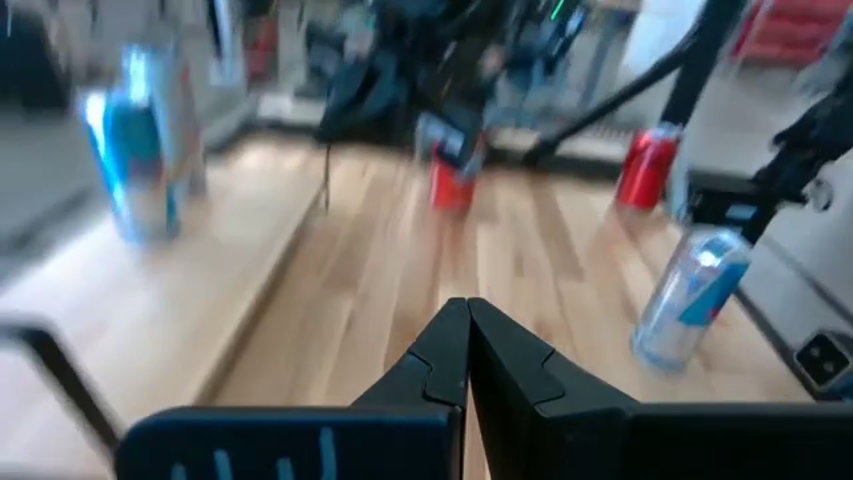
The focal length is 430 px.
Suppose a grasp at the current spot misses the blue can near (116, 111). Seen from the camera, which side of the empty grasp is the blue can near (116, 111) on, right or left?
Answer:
left
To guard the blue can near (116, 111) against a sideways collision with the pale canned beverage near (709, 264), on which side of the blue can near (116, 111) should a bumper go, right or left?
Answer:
right
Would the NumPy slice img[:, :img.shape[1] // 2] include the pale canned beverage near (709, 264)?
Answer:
no
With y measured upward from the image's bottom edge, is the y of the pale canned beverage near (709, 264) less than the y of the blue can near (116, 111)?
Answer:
yes
